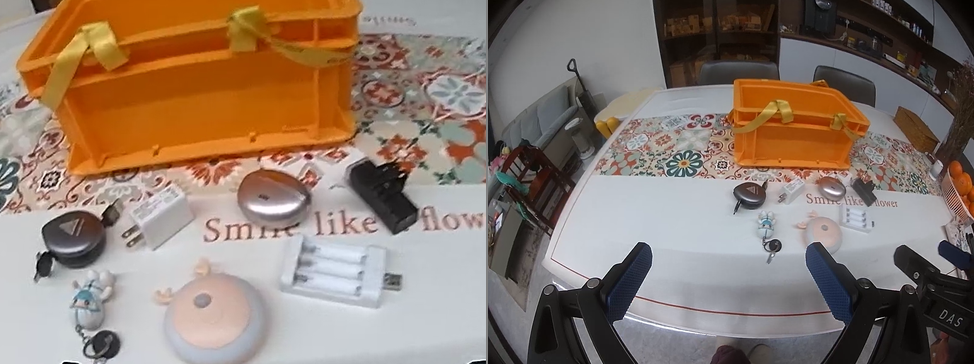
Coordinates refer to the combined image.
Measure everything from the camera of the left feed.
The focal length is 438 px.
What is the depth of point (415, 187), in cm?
38.2
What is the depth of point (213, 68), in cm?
34.3
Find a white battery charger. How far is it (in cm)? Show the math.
Location: (336, 271)
Endpoints: (285, 263), (385, 279)
Size in pixels = √((385 − 285)² + (279 − 263)²) = 101 px
Actual size ≈ 7.5 cm
Depth = focal length × actual size ÷ size in pixels = 438 × 7.5 ÷ 101 = 32.5 cm
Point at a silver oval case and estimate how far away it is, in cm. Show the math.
Location: (274, 195)
Endpoints: (236, 193), (311, 203)
Size in pixels = √((311 − 236)² + (203 − 193)²) = 76 px
Actual size ≈ 6.2 cm
Depth = focal length × actual size ÷ size in pixels = 438 × 6.2 ÷ 76 = 35.7 cm
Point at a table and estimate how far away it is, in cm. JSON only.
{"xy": [481, 348], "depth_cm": 29.0}
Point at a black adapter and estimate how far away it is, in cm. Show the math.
Location: (382, 193)
Endpoints: (368, 207), (407, 174)
Size in pixels = √((407 − 368)² + (207 − 174)²) = 51 px
Actual size ≈ 4.3 cm
Depth = focal length × actual size ÷ size in pixels = 438 × 4.3 ÷ 51 = 36.9 cm
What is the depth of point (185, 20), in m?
0.454
